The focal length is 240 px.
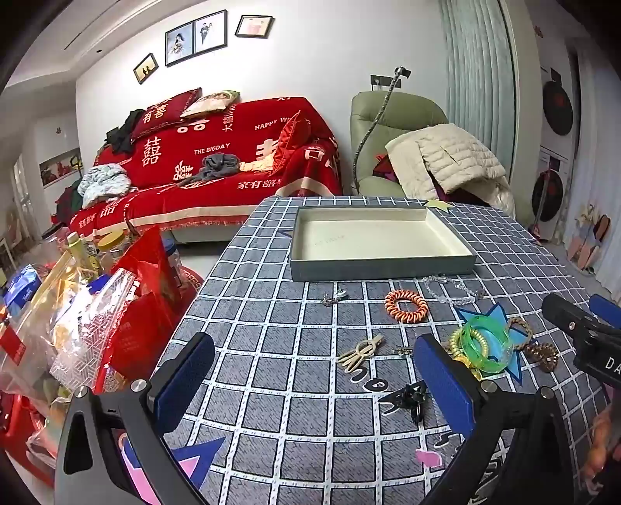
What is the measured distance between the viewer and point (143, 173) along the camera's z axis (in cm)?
161.8

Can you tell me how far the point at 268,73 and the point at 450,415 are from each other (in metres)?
2.19

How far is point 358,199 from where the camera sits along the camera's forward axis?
2.015 feet

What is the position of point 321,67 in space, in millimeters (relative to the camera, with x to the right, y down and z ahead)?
(66, -1589, 1434)

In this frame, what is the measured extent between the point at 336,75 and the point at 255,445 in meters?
2.13

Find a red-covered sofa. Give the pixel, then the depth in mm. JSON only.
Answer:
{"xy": [217, 135], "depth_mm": 1529}

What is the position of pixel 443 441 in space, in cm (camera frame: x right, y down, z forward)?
(11.1, 14.9, 14.0)

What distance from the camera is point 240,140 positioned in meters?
1.53

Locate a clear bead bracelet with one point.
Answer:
(450,289)

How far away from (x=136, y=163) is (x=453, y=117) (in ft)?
9.10

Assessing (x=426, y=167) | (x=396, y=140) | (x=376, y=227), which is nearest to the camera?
(x=376, y=227)

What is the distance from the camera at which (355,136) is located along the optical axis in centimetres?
128.1

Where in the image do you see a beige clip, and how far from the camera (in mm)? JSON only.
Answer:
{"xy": [359, 351], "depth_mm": 230}

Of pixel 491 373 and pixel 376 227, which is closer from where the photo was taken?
pixel 491 373

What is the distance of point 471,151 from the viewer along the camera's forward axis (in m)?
0.73

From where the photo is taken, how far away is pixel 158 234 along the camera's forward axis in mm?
496

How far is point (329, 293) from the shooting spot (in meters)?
0.31

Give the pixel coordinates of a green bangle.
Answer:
(504, 342)

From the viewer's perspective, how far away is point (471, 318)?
23.3cm

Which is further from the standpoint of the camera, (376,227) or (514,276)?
(376,227)

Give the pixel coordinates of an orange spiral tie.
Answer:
(392, 307)

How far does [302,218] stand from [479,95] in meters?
1.59

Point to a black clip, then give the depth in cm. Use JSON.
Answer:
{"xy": [405, 396], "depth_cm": 18.1}
